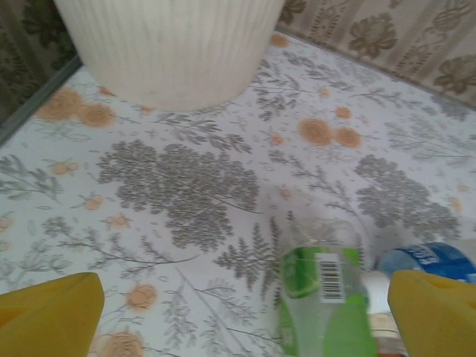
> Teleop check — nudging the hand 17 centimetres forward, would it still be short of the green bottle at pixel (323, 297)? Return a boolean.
false
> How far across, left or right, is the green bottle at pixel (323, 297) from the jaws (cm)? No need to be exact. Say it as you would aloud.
right by five centimetres
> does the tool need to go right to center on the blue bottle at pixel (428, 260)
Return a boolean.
true
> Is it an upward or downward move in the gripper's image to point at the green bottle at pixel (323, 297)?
down
